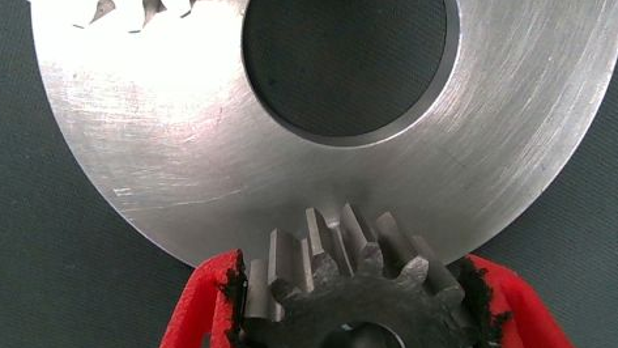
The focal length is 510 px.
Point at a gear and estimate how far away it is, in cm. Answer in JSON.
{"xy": [358, 317], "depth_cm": 8.4}
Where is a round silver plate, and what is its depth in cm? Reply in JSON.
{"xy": [166, 124], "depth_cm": 11.7}
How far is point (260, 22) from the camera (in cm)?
11.8
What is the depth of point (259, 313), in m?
0.08
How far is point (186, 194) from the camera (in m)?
0.12
